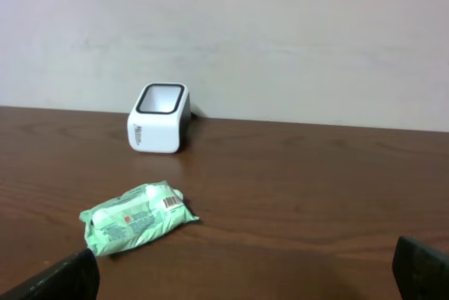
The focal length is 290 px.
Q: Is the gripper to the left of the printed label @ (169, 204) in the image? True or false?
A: False.
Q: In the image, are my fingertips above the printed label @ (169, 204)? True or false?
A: False.
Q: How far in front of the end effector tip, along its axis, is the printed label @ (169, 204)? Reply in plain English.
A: The remaining forward travel before the fingers are even with the printed label @ (169, 204) is 21.1 centimeters.
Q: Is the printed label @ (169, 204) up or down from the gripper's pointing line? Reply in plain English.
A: For pointing at the printed label @ (169, 204), the required vertical shift in the tool frame is down.
